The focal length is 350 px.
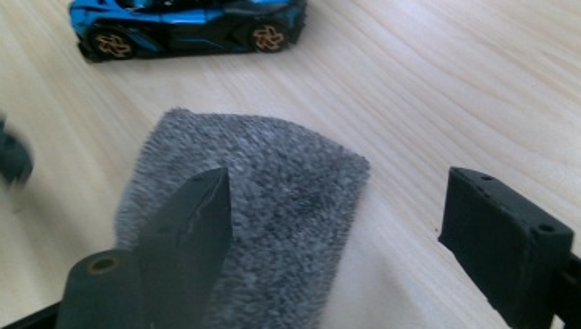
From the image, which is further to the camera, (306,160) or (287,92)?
(287,92)

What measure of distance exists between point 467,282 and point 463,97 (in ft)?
0.32

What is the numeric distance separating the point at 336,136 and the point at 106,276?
12.7cm

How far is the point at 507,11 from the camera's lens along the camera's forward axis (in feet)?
0.68

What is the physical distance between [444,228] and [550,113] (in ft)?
0.40

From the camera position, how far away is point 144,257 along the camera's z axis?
0.222 feet

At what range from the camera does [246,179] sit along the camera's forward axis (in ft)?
0.46

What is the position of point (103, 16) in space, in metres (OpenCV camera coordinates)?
(-0.101, -0.080, 0.192)

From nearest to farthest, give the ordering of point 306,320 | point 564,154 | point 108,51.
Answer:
point 306,320, point 564,154, point 108,51

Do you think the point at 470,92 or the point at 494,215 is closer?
the point at 494,215

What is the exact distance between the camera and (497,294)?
7.4cm

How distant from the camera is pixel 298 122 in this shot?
0.580 feet

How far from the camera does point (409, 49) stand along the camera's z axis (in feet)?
0.65

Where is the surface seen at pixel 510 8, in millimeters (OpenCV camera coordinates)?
(138, -98, 209)

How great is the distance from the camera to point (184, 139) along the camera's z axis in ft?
0.49

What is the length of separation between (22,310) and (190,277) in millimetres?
118

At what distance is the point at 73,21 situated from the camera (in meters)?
0.20

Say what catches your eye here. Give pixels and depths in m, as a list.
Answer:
- cloth (250,233): 0.132 m
- car (190,10): 0.188 m
